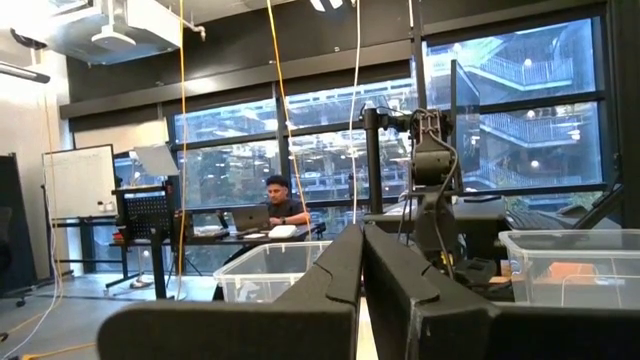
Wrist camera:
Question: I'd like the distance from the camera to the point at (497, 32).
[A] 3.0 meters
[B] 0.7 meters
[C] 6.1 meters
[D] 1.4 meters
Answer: [A] 3.0 meters

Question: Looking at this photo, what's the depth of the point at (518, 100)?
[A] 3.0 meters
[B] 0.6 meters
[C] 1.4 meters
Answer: [A] 3.0 meters

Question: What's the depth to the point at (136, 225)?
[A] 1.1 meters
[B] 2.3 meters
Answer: [B] 2.3 meters

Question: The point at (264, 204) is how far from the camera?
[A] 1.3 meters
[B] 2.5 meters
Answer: [B] 2.5 meters

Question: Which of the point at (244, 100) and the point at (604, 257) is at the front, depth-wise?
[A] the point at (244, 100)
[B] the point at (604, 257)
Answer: [B] the point at (604, 257)

